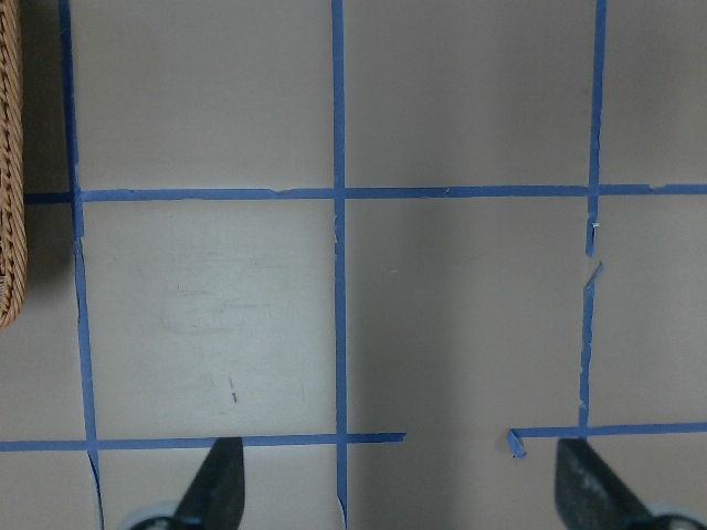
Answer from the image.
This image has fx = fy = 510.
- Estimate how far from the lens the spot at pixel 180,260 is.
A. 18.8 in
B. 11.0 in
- A. 18.8 in
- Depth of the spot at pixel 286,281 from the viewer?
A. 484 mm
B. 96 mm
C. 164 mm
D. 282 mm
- A. 484 mm
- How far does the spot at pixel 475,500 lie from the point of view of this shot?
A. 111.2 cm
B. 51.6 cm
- B. 51.6 cm
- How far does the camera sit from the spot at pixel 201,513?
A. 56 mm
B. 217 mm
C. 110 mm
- C. 110 mm
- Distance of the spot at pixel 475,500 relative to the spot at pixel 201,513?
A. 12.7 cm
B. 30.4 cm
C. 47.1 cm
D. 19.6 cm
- C. 47.1 cm
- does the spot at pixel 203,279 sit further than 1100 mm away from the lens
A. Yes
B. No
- B. No
